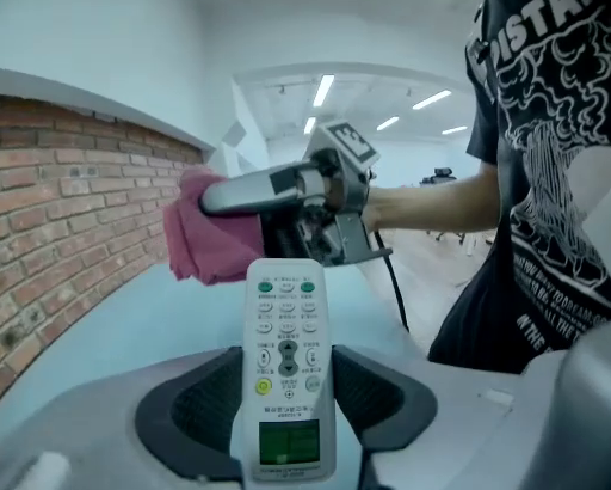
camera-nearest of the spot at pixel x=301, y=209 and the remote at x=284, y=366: remote at x=284, y=366
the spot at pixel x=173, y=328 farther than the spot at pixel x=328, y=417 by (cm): 20.1
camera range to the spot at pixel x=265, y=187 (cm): 13.1
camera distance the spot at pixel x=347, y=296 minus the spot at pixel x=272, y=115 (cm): -334.8
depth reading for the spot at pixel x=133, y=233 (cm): 54.5
